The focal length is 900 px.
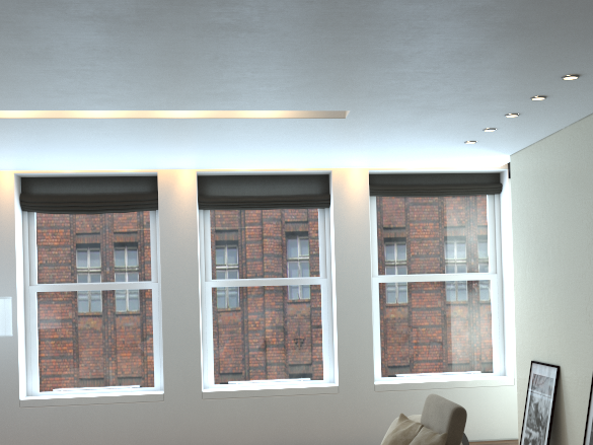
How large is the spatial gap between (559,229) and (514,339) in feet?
8.23

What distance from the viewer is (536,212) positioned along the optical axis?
8137 mm

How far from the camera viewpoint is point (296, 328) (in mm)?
9922

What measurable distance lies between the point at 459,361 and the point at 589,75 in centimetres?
503

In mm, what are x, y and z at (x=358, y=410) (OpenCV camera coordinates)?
(664, 2022, 9563)

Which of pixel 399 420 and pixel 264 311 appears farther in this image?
pixel 264 311

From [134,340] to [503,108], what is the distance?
5.01 metres

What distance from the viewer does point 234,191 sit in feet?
32.7

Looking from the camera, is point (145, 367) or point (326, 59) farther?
point (145, 367)

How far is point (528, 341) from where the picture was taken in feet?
27.5

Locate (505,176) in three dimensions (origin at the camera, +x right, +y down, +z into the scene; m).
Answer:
(2.34, -0.51, 10.00)

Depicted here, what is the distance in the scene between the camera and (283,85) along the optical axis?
19.1 feet

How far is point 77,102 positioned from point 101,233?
3.81 meters

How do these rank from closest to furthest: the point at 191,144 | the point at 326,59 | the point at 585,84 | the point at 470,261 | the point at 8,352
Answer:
the point at 326,59, the point at 585,84, the point at 191,144, the point at 8,352, the point at 470,261

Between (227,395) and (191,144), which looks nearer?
(191,144)

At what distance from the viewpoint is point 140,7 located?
427 centimetres

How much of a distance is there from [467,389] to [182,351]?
122 inches

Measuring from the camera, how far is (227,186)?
32.7ft

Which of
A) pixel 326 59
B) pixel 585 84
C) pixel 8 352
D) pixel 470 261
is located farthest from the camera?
pixel 470 261

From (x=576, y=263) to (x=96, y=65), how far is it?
409 centimetres

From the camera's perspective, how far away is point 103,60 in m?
5.18

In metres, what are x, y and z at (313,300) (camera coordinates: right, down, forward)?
(0.19, 0.87, 9.97)

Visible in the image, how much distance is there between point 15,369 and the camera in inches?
368
